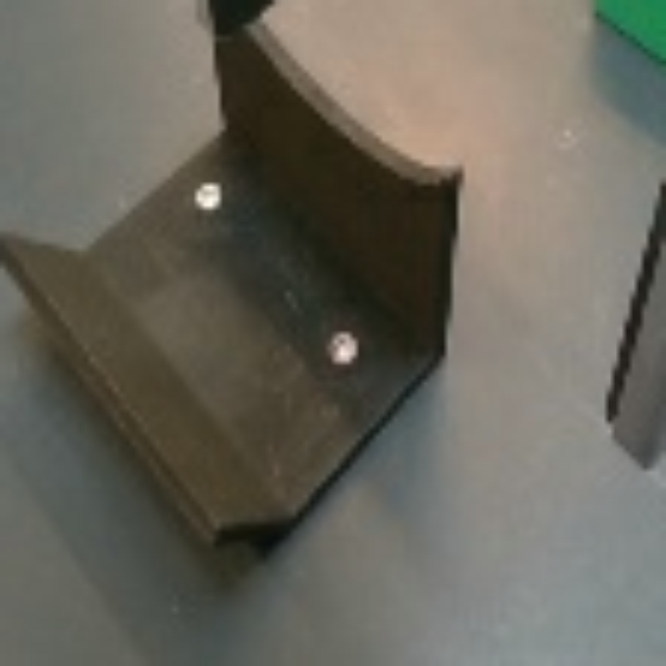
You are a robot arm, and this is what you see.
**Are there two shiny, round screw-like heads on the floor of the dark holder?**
Yes, there are two shiny round heads on its floor.

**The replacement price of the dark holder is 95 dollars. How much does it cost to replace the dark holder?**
95 dollars

**Quick one: depth of the spot at (573, 205)? Report lengths in inches. Just the number.**
14.7

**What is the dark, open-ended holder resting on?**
A flat grey surface

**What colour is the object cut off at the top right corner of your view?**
The object at the top right corner is green.

